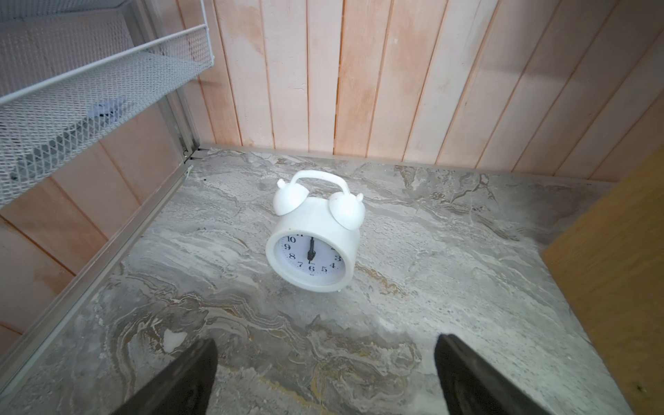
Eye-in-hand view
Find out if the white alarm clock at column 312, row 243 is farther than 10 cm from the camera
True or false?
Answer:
true
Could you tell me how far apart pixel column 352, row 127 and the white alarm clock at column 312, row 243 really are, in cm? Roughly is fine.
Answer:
27 cm
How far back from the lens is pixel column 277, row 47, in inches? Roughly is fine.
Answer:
14 in
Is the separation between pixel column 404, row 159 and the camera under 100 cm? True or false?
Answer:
true
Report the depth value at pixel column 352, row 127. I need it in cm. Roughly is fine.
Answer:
41 cm
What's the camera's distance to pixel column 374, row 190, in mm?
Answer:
362 mm
